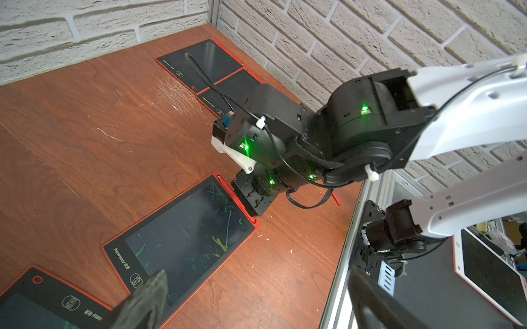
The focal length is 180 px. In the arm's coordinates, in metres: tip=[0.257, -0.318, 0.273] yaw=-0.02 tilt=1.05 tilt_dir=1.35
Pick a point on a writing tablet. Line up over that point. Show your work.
Writing tablet: pixel (185, 239)
Where the gripper would land: (209, 284)
Offset right in the picture ≈ -0.048 m
Offset up in the picture ≈ 0.064 m
Picture right, in the arm's axes = (cos(yaw), sin(yaw)) = (cos(-0.02), sin(-0.02)) = (1.000, -0.020)
Picture up, in the arm's axes = (-sin(yaw), cos(yaw)) = (0.020, 1.000)
Move = offset right · picture right + offset up · picture up = -0.048 · (1.000, -0.020) + 0.064 · (0.020, 1.000) = (-0.047, 0.065) m
New position = tip + move = (0.257, -0.318) + (-0.047, 0.065) = (0.210, -0.253) m
Distance to move = √((-0.047)² + 0.065²) = 0.080 m
Lined up already (within 0.02 m)? 0.080 ≥ 0.02, so no
